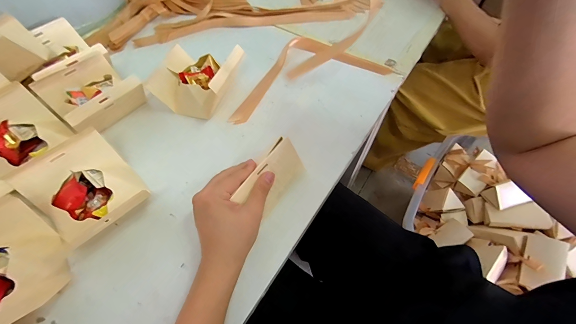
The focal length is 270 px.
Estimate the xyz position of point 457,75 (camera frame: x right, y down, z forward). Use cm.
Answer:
(54.0, -27.5, 84.6)

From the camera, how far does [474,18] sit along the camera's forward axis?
659mm

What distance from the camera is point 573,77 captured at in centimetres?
31.8

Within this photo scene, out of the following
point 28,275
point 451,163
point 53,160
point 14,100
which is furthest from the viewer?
point 451,163

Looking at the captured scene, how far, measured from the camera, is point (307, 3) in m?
0.723

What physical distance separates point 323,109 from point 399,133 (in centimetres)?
61.6

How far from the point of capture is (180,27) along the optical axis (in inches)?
25.55

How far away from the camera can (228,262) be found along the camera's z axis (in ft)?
1.020

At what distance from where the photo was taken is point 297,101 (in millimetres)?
537

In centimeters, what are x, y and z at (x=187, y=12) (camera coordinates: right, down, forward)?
(-26.0, -38.8, 69.0)

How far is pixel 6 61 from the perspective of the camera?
451 mm

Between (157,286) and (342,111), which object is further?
(342,111)

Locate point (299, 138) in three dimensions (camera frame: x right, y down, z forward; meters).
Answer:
(0.021, -0.044, 0.502)

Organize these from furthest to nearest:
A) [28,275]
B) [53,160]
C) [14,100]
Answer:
[14,100] → [53,160] → [28,275]

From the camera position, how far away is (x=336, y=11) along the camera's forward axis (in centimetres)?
69.4

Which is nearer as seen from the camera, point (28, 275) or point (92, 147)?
point (28, 275)

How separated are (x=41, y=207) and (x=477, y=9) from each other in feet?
3.167

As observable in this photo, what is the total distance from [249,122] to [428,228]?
620 millimetres

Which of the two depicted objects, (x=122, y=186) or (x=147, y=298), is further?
(x=122, y=186)

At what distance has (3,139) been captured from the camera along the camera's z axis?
39.4 cm

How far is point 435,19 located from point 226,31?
54.0 centimetres

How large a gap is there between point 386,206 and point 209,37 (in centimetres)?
97.4

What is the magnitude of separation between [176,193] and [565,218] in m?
0.524
